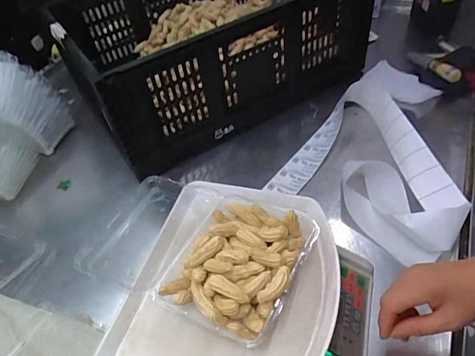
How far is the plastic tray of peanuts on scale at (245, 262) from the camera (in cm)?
42.7
